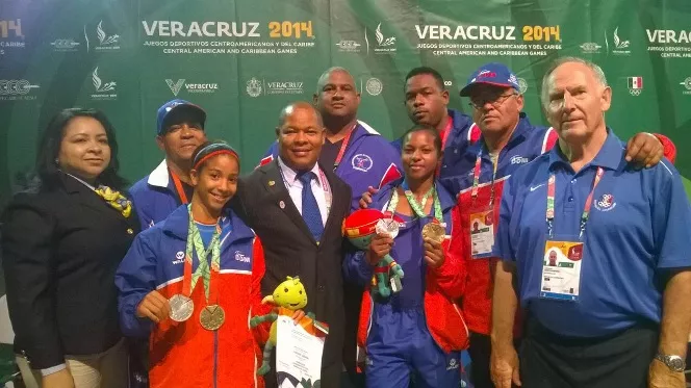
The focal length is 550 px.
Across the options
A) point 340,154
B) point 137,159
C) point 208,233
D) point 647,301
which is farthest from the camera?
point 137,159

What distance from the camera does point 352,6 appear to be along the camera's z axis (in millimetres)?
4852

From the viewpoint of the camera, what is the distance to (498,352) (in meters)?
2.51

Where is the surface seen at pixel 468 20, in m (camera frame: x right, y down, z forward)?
(1.12, -1.58, 4.97)

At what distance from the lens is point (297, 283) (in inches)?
98.6

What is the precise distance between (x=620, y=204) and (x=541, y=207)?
29cm

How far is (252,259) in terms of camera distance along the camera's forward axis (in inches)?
101

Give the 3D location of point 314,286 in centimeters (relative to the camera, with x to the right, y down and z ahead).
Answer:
(-16, 47, 278)

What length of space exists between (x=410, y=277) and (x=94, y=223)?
159cm

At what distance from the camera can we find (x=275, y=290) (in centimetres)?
251

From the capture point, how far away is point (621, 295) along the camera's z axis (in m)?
2.06

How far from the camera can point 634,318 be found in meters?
2.09

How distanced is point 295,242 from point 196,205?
1.73ft

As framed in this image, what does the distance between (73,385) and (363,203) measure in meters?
1.69

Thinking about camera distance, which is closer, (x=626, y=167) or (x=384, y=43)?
(x=626, y=167)

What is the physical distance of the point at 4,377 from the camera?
4086mm

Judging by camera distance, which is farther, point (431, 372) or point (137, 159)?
point (137, 159)

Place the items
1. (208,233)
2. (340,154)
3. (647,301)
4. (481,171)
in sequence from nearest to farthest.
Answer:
1. (647,301)
2. (208,233)
3. (481,171)
4. (340,154)

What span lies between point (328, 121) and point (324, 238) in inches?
46.9

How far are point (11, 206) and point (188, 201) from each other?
86 cm

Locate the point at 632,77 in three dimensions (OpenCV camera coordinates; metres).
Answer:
(2.69, -1.09, 5.14)

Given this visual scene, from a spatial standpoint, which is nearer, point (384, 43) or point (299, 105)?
point (299, 105)

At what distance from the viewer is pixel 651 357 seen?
6.84 feet
